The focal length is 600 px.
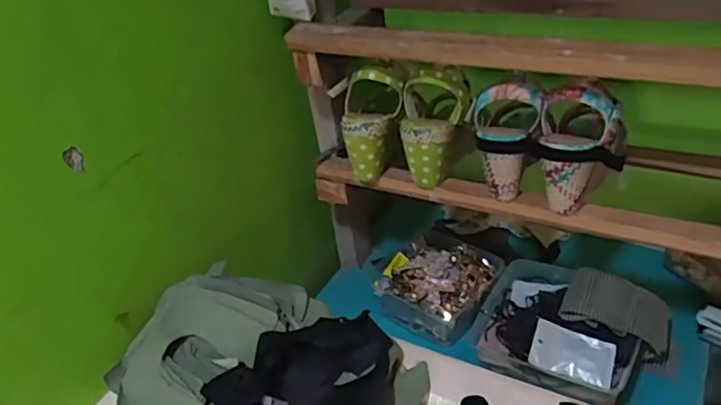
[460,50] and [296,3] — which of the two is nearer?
[460,50]

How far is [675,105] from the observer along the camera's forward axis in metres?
0.869

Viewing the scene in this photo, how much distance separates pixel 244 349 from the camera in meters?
0.670

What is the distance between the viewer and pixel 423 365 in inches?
26.06

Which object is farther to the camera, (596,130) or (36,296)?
(596,130)

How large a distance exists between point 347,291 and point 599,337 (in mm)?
430

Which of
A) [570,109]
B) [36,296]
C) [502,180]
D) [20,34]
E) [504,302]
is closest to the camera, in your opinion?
[20,34]

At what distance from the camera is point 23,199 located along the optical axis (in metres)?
0.600

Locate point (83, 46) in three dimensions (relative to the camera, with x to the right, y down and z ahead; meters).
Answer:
(-0.287, -0.162, 0.621)

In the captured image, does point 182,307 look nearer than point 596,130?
Yes

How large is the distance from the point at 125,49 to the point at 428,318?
524mm

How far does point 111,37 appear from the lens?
2.100 ft

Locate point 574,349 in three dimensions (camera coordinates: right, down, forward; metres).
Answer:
(0.266, 0.184, 0.745)

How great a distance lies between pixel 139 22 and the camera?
0.660 m

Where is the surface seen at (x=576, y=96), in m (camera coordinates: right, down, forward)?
(0.228, -0.112, 0.633)

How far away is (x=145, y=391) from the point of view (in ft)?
2.112

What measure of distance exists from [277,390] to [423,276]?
12.75 inches

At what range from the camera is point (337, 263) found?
1.053 metres

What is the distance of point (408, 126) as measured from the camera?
0.720m

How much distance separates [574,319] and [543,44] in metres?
0.367

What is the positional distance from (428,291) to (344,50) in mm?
361

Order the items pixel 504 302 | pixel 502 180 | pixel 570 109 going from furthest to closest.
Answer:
pixel 504 302 → pixel 570 109 → pixel 502 180

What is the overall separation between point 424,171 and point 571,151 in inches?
7.27
